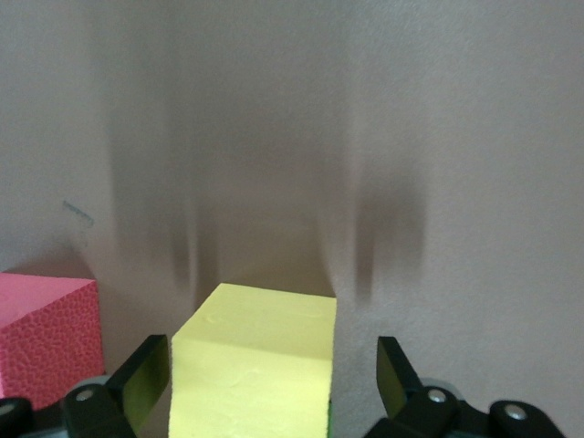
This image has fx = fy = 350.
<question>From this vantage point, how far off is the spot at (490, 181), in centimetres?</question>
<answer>It's 16.4 centimetres away.</answer>
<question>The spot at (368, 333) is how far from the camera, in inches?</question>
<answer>Maybe 7.3 inches.</answer>
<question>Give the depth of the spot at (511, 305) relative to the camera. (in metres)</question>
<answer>About 0.173 metres.</answer>
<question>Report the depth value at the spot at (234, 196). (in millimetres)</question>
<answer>Around 179 millimetres.</answer>
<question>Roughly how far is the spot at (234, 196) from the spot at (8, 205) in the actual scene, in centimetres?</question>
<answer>Just about 13.0 centimetres.</answer>
